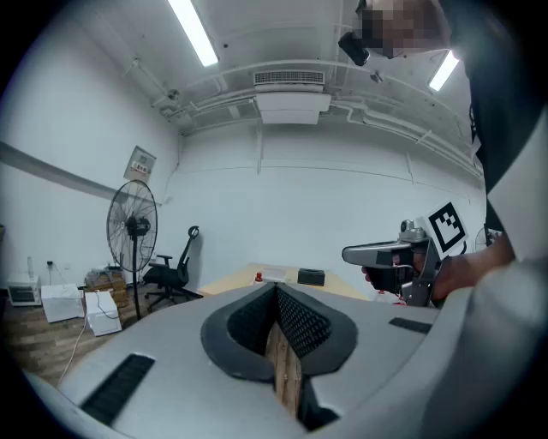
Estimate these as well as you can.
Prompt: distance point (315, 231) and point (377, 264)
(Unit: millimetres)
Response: 1521 millimetres

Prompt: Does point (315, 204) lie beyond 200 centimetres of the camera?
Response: no

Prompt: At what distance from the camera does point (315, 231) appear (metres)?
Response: 1.616 metres

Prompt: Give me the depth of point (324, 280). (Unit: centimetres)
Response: 100.1 centimetres

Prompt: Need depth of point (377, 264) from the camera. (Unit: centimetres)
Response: 14.6 centimetres

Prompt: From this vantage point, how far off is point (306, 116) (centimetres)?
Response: 156.7 centimetres

